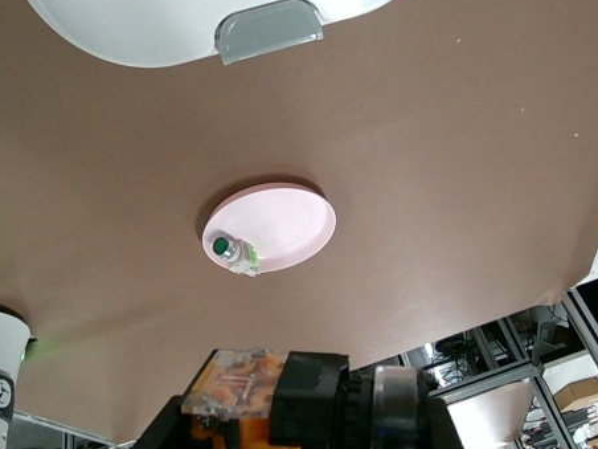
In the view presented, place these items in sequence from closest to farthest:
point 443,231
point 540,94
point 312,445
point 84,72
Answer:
point 312,445 < point 84,72 < point 540,94 < point 443,231

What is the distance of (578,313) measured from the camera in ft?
3.651

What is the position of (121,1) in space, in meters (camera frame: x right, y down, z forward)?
(-0.094, -0.117, 0.282)

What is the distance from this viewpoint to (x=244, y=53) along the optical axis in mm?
312

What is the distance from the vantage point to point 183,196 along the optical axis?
0.630 meters

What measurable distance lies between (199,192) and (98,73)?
18.9 cm

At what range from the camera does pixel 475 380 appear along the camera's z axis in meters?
1.694

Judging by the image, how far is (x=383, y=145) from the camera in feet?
2.090

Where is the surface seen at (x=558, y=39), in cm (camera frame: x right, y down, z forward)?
(29.4, -21.0, 56.3)

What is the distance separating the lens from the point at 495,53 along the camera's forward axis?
0.561m

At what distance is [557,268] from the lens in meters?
1.046

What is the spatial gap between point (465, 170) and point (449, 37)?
229mm

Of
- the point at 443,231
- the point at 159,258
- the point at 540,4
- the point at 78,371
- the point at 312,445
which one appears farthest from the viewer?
the point at 78,371

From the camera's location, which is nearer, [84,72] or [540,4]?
[84,72]

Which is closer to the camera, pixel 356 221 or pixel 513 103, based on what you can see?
pixel 513 103

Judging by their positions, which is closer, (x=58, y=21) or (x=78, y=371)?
(x=58, y=21)

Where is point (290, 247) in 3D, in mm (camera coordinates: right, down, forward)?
(-11, 33, 743)

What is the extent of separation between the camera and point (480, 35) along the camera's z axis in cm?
53.8

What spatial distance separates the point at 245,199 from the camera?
25.33 inches

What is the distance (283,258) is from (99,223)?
0.253 meters

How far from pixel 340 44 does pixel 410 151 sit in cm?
19.7

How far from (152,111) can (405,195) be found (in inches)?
14.45

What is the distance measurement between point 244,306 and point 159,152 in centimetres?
37.2
